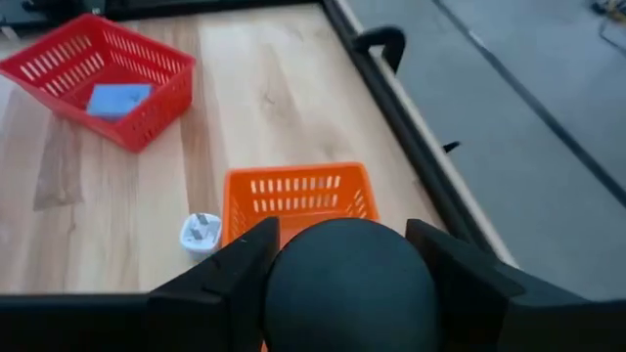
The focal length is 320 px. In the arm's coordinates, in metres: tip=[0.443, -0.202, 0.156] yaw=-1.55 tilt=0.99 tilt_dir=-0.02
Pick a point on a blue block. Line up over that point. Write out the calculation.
Blue block: at (116, 100)
Spot straight below the gripper: (311, 329)
Offset right in the picture ≈ -0.198 m
Offset up in the picture ≈ 0.197 m
Picture right, in the arm's axes = (cos(yaw), sin(yaw)) = (cos(-1.55), sin(-1.55)) = (0.021, -1.000)
Picture up, in the arm's axes = (-sin(yaw), cos(yaw)) = (1.000, 0.021)
Move = offset right × picture right + offset up × picture up = -0.198 × (0.021, -1.000) + 0.197 × (1.000, 0.021) = (0.193, 0.202) m
Target = tip + move = (0.443, -0.202) + (0.193, 0.202) = (0.636, 0.000) m
Length of the move = √(0.193² + 0.202²) = 0.279 m
Already lined up (within 0.02 m)? 0.279 ≥ 0.02, so no
